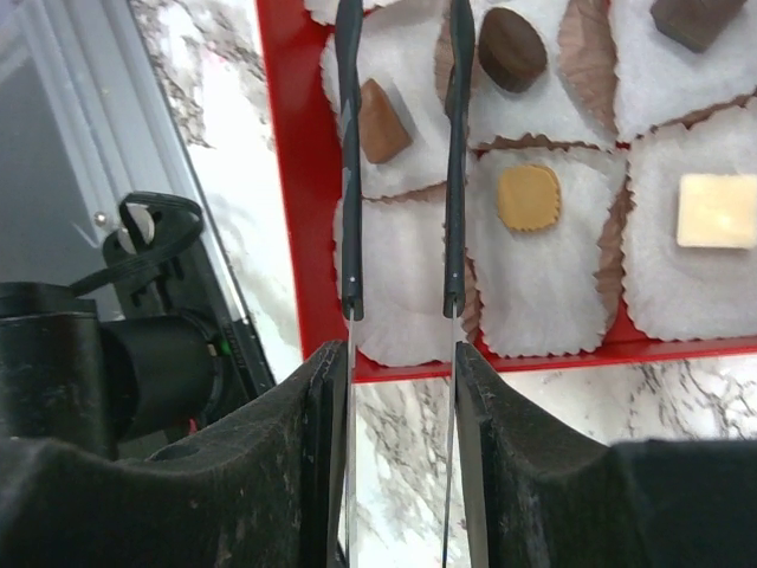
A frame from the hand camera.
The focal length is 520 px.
[request] width of the tan chocolate seen at (530,197) more than 54 millimetres? Return a boolean.
[reply] False
[request] Find the tan chocolate seen at (530,197) in the image. Is the cream-white square chocolate seen at (719,212) to the right or left of it?
[reply] Right
[request] Which way across the photo must the cream-white square chocolate seen at (719,212) be dragged so that it reaches the dark oval chocolate seen at (511,47)? Answer right or left.
[reply] Left
[request] In camera terms, the target is the brown chocolate seen at (380,122): what left/right, up/down and forward/back move should the tan chocolate seen at (530,197) make to get there?
[reply] Left by 64 millimetres / up by 39 millimetres / forward by 23 millimetres
